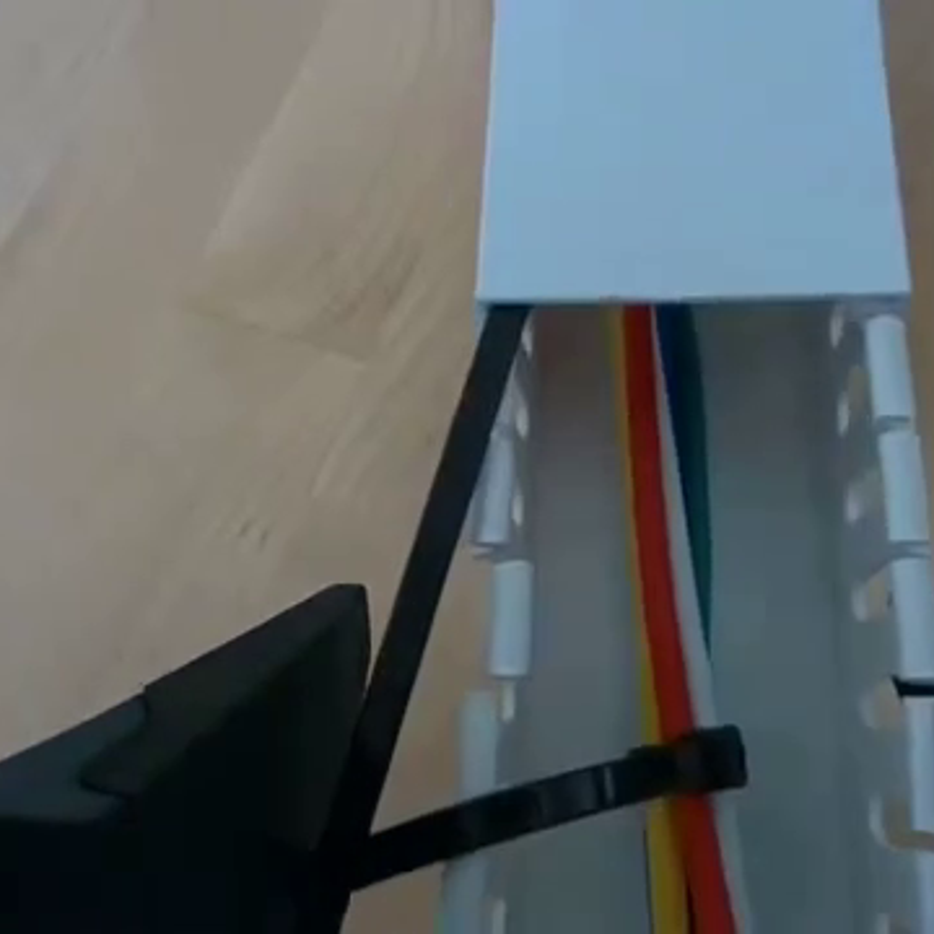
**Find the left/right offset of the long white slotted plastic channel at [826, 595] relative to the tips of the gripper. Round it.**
Right by 3 centimeters

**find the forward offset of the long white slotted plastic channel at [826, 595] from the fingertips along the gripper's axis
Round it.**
2 centimeters

